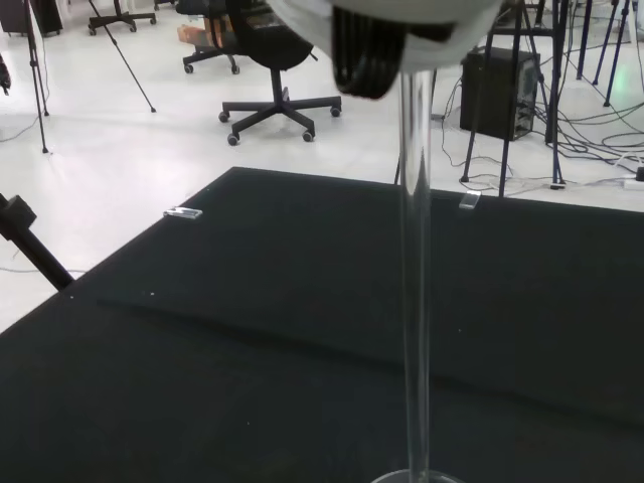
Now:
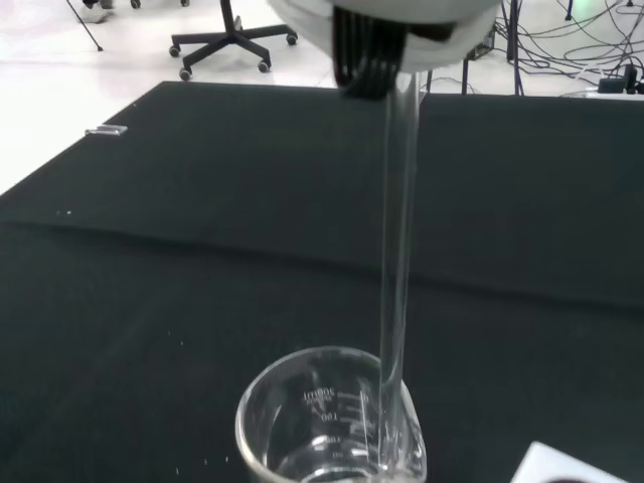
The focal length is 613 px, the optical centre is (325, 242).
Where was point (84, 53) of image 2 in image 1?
[138, 113]
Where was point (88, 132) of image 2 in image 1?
[166, 213]
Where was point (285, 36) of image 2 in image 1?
[329, 108]
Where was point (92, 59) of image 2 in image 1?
[145, 120]
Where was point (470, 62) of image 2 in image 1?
[509, 144]
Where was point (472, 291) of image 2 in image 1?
[532, 403]
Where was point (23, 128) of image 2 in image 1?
[77, 182]
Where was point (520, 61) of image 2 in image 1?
[559, 145]
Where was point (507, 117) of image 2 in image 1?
[560, 226]
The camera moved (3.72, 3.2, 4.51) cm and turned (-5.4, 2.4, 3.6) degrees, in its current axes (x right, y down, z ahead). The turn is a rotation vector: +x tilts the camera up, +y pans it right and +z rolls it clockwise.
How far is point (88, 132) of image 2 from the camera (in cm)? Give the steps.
Match in image 1: (166, 213)
Lens distortion: small
With the camera's turn undone = (166, 213) rotated by (5.4, -2.4, -3.6) degrees = (133, 165)
Parallax in x = 133 - 88 = 45 px
Pixels from centre = 133 - 325 = -192 px
Depth = (focal length × move right - pixels from centre × move ahead) / parallax = (613 × 3.72 - (-192) × 4.51) / 45 = (2280.36 - (-865.92)) / 45 = 3146.28 / 45 = 69.9 cm
